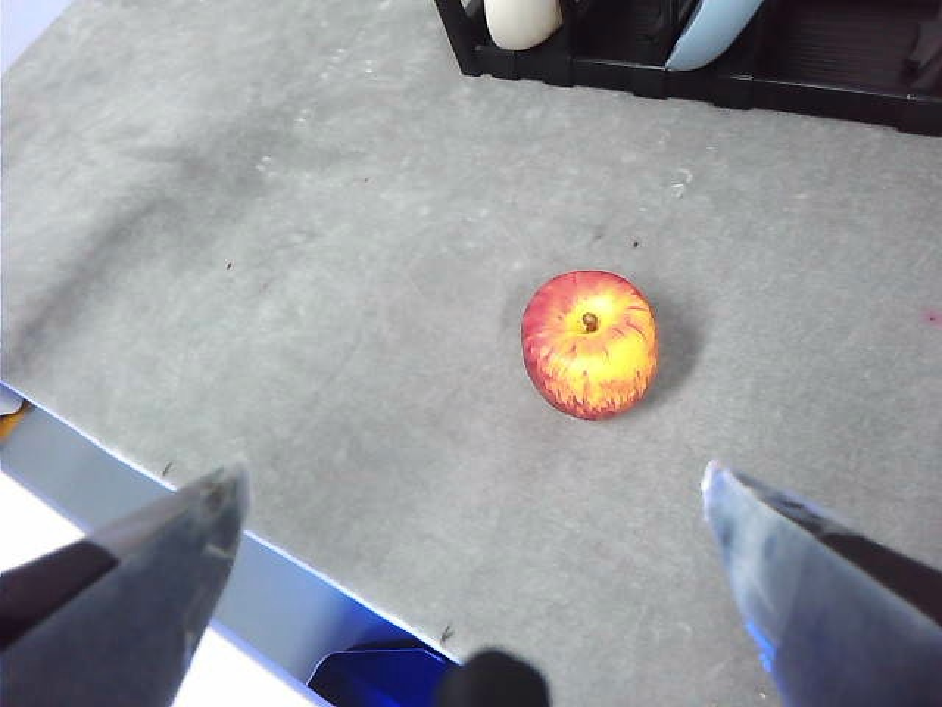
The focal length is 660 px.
Hand placement for shoving the red-and-yellow apple away from the gripper: left or right side of it, from the camera's view?
Left
I want a half-size crop that excludes the part of the black plate rack at 767,67. Which half do I discard, right or left?
Right
